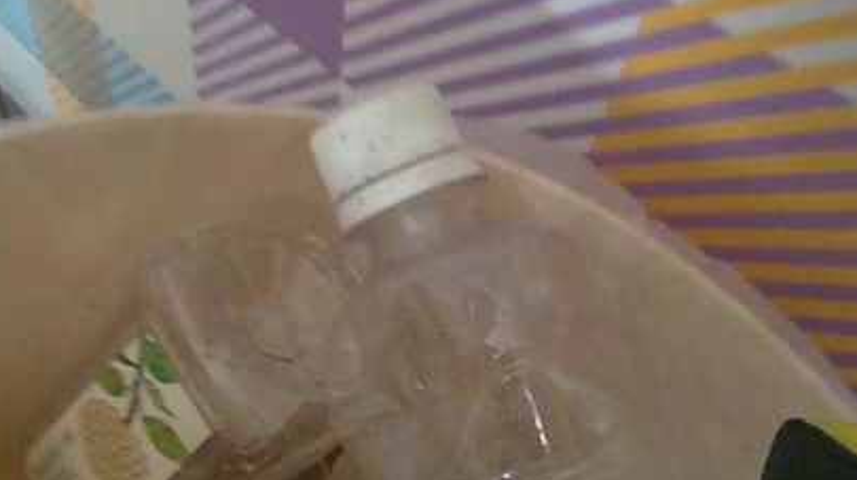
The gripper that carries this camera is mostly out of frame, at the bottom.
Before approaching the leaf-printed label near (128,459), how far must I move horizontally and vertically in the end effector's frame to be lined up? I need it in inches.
left by 2.0 in; down by 2.9 in
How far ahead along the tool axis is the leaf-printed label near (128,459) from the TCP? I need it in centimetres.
7.0 cm
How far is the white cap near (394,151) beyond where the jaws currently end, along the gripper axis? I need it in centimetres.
8.3 cm
